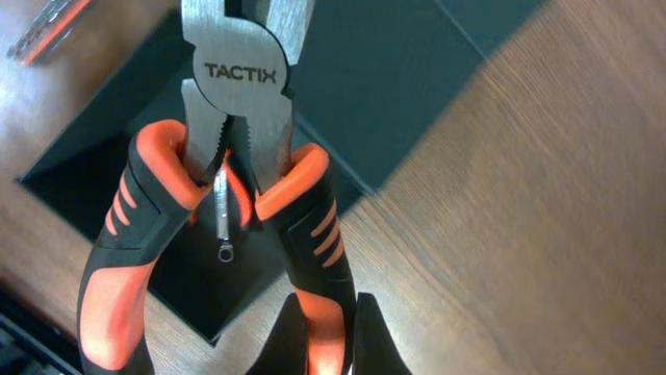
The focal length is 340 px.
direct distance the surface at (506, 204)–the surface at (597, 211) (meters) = 0.10
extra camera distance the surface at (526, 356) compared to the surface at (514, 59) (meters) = 0.06
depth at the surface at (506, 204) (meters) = 0.35
